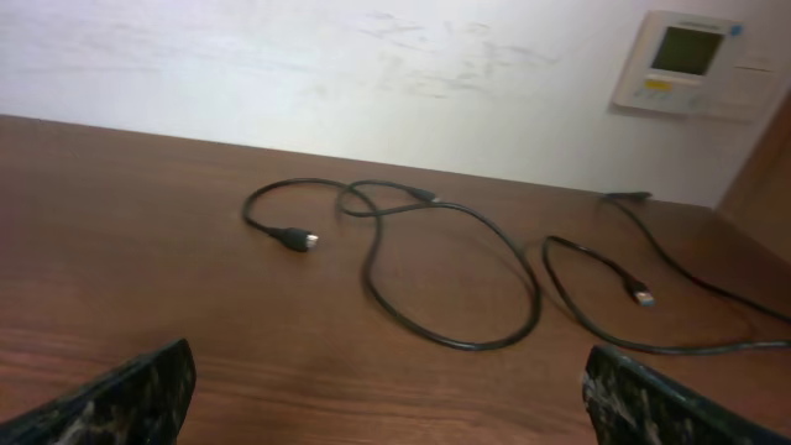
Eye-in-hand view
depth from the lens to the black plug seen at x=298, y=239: 0.40 m
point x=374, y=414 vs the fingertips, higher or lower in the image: Lower
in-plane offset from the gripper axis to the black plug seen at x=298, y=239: Left: 0.09 m and down: 0.11 m
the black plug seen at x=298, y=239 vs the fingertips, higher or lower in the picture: Higher
